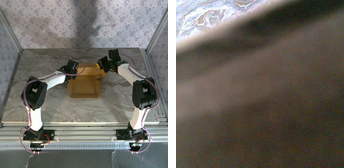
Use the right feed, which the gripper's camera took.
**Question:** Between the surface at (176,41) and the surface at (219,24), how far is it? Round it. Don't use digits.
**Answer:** eight centimetres

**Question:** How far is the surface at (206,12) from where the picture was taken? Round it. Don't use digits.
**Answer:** twenty-three centimetres

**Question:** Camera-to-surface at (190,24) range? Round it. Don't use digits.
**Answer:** twenty-three centimetres

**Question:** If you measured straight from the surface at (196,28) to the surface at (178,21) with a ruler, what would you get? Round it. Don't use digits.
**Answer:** five centimetres

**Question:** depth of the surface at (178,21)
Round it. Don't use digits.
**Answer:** twenty-four centimetres

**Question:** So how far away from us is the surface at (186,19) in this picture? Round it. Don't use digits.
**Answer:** twenty-four centimetres

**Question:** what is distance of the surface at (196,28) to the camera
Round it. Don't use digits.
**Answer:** twenty-two centimetres

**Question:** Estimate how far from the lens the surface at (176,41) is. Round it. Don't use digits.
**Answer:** twenty-three centimetres

